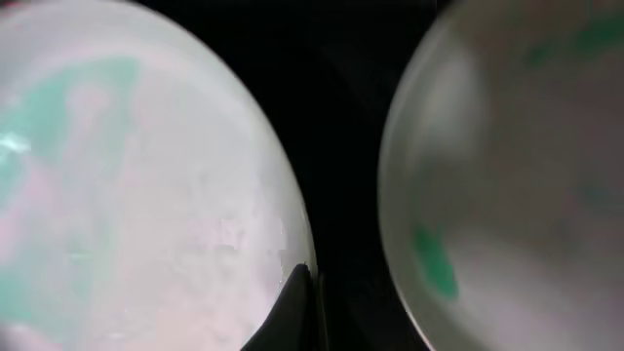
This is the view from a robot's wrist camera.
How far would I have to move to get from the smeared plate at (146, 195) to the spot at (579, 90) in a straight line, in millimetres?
Looks like 164 millimetres.

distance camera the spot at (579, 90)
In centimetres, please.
Estimated at 11.9 centimetres.

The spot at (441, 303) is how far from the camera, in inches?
Somewhere near 4.9 inches.

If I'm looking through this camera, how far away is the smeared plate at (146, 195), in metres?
It's about 0.110 metres away.

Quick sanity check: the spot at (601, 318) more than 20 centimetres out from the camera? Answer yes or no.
no

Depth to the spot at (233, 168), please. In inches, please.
Somewhere near 4.1 inches.

